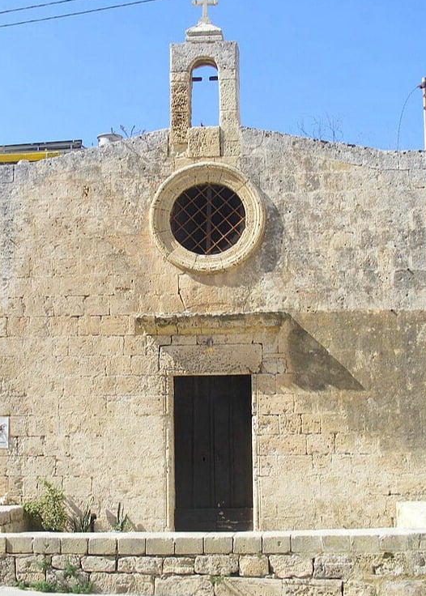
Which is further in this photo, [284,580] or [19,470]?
[19,470]

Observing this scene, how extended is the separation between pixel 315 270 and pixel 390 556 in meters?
3.90

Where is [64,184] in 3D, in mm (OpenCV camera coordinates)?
(-1869, -1431, 10049)

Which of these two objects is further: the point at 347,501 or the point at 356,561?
the point at 347,501

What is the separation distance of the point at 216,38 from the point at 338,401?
15.7 feet

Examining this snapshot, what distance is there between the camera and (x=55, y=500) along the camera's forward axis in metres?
9.42

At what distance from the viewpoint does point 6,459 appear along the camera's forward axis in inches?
381

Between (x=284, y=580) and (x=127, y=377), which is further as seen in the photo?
(x=127, y=377)

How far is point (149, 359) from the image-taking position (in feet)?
31.5

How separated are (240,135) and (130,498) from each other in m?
4.59

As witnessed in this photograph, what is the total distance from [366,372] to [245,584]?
3.45 meters

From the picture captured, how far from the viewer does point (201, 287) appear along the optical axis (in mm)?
9703

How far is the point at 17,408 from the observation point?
9.75 m

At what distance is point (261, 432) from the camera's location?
30.8 feet

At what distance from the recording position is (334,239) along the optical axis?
31.7ft

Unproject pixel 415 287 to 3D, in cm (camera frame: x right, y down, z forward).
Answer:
(240, -12, 946)

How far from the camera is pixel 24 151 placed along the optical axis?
23904 millimetres

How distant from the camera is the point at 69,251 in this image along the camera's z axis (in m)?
9.90

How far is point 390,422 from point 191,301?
8.99 ft

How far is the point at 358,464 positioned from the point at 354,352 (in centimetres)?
129

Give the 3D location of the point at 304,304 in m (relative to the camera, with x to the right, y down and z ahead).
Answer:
(1.09, 0.08, 9.55)
